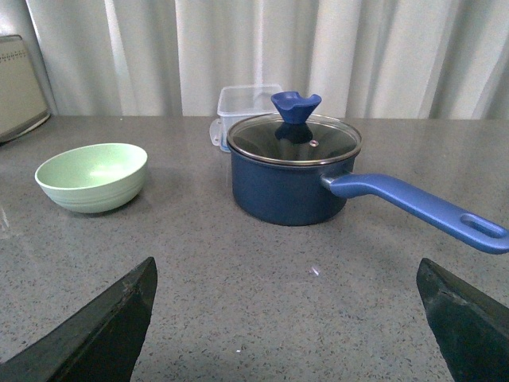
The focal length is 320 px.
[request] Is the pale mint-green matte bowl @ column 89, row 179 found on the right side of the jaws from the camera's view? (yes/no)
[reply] No
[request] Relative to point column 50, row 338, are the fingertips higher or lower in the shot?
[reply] In the shot, the fingertips appear higher than point column 50, row 338.
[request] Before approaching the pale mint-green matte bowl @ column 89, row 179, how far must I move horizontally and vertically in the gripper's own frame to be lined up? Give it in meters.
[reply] The in-plane displacement from the gripper axis to the pale mint-green matte bowl @ column 89, row 179 amounts to 0.252 meters left and 0.142 meters down.
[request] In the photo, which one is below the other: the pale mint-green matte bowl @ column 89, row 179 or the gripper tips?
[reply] The gripper tips appear below the pale mint-green matte bowl @ column 89, row 179 in the photo.
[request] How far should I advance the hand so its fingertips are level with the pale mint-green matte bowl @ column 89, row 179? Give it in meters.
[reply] The gripper's remaining advance to be level with the pale mint-green matte bowl @ column 89, row 179 is 0.335 meters.
